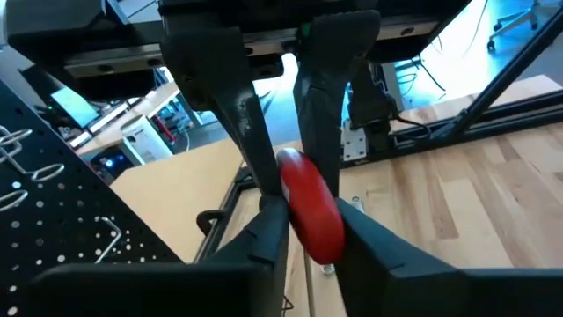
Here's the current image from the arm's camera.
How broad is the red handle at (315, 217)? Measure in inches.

0.6 inches

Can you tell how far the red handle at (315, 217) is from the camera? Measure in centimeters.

8.5 centimeters

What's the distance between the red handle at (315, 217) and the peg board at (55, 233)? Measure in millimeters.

296 millimeters

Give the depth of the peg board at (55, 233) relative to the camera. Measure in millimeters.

268 millimeters

